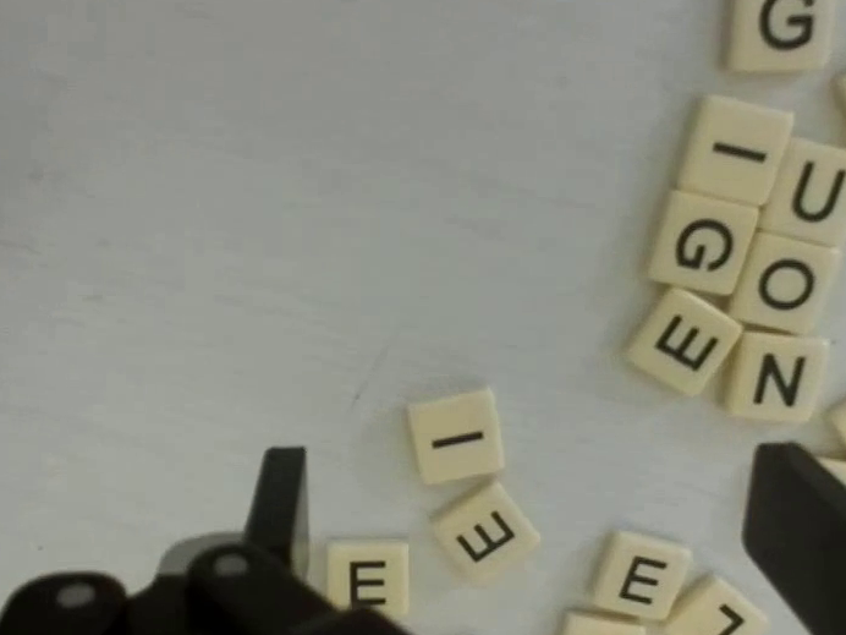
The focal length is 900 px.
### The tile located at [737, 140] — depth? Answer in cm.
17.5

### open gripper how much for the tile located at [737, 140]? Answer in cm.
1.9

